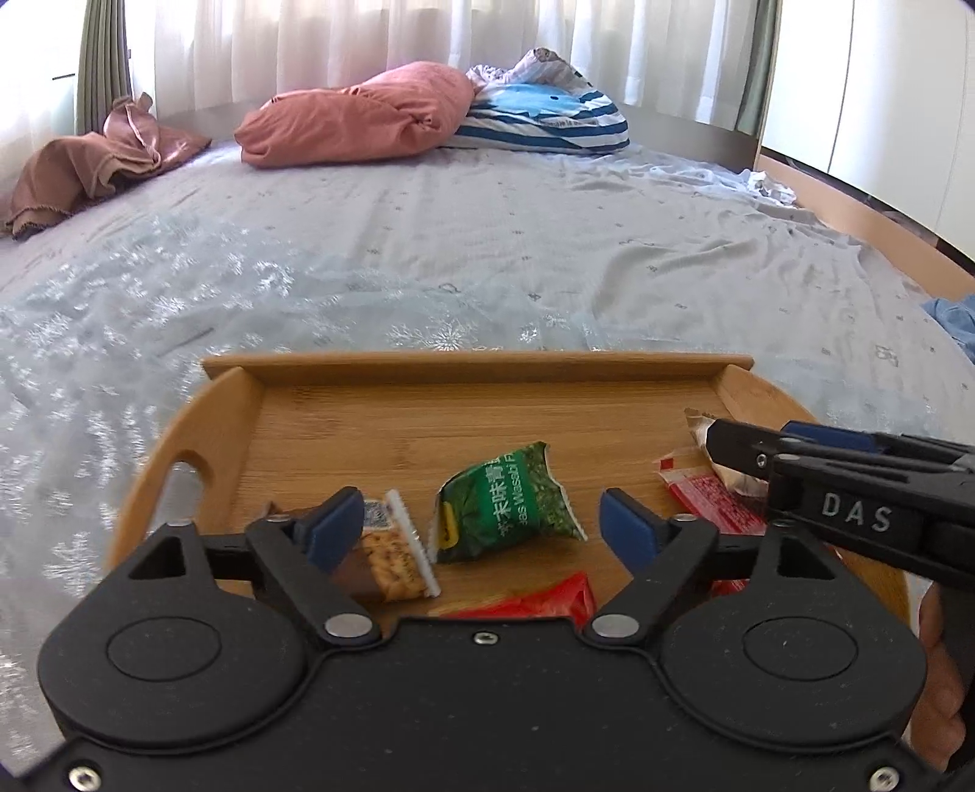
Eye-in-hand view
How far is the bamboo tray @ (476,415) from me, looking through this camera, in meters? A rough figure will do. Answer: 0.26 meters or so.
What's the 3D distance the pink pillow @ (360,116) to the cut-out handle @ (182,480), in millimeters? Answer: I get 831 millimeters.
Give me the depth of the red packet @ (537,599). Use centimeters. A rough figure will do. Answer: 14 centimeters or so.
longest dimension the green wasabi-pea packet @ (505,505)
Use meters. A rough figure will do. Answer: Estimated 0.06 meters.
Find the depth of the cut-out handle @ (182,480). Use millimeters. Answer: That's 189 millimeters.
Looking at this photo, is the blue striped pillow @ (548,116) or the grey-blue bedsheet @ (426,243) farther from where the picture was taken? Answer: The more distant is the blue striped pillow.
